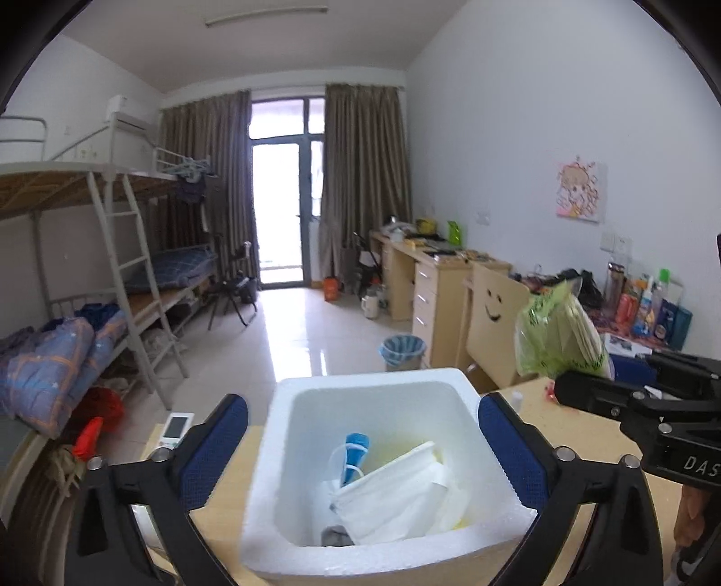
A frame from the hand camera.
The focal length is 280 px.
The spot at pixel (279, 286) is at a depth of 11.7 ft.
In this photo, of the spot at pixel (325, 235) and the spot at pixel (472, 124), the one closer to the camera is the spot at pixel (472, 124).
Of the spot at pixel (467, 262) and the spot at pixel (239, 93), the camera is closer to the spot at pixel (467, 262).
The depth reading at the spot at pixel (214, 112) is 8.1 ft.
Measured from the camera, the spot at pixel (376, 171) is 10.3 ft away.
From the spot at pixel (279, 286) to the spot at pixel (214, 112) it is 8.4 ft.
